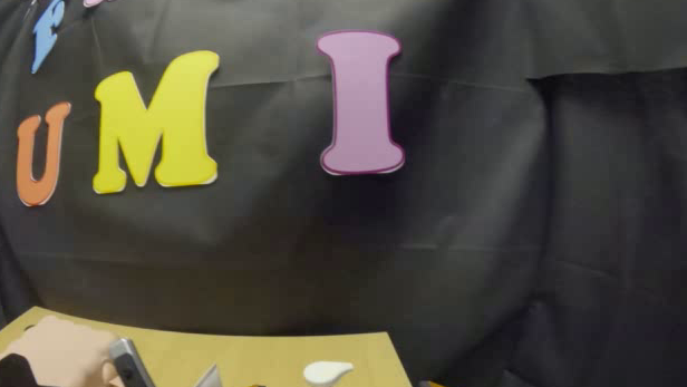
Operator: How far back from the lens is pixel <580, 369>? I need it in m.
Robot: Somewhere near 0.64 m.
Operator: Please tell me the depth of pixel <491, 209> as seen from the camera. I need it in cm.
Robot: The depth is 79 cm.
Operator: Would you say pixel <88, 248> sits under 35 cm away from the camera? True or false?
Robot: False
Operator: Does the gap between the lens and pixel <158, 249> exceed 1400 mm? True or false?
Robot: False
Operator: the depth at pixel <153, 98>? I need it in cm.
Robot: The depth is 71 cm.
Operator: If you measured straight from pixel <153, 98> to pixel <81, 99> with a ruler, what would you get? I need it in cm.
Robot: Straight line: 28 cm.
